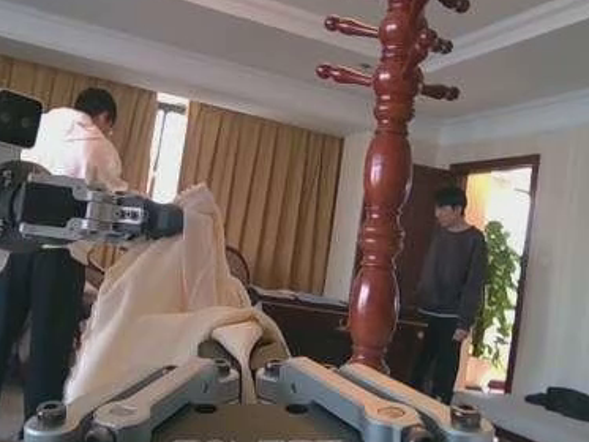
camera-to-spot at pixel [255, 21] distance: 3.9 meters
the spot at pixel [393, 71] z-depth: 1.1 meters
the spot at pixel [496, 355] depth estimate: 5.1 meters
